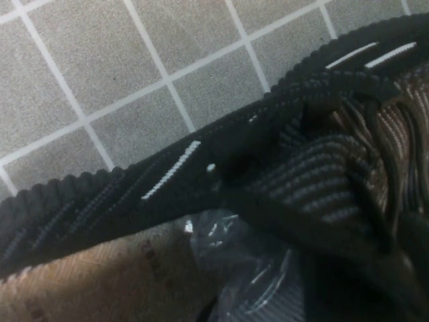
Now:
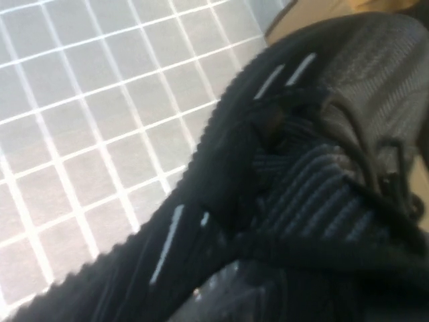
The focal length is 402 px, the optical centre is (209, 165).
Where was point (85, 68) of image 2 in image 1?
out of view
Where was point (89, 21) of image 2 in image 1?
out of view
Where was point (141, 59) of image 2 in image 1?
out of view
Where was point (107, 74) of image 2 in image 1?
out of view
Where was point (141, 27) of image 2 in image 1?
out of view
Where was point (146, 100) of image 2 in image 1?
out of view
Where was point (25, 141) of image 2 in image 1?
out of view
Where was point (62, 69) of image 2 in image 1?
out of view
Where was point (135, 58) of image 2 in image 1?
out of view
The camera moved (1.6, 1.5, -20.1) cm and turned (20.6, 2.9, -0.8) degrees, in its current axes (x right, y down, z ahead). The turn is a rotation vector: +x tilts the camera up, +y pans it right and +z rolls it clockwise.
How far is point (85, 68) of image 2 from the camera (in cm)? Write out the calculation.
In image 1: out of view, so can't triangulate
Estimated depth ≈ 37.7 cm
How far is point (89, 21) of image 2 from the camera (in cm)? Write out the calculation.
In image 1: out of view, so can't triangulate
Estimated depth ≈ 38.7 cm
